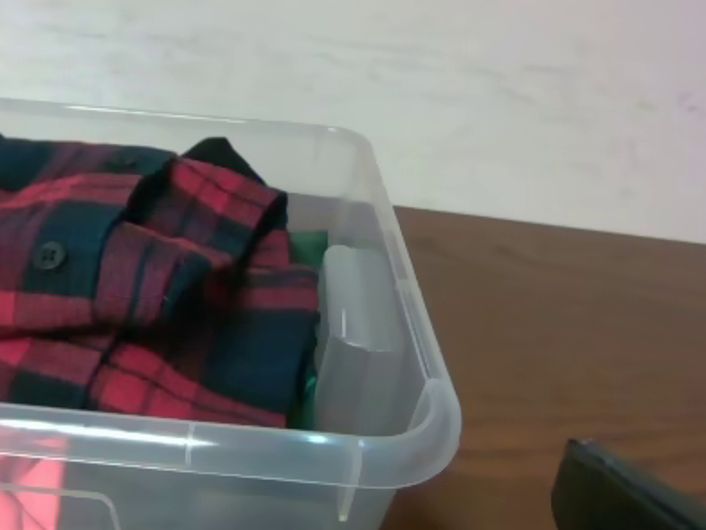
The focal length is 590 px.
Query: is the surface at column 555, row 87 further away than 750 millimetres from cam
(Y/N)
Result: N
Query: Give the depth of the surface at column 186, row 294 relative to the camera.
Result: 183 millimetres
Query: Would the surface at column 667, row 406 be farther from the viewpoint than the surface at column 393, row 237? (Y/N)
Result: Y
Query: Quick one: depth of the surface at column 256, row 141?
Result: 362 millimetres
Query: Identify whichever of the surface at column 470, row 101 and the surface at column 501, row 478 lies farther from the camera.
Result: the surface at column 470, row 101
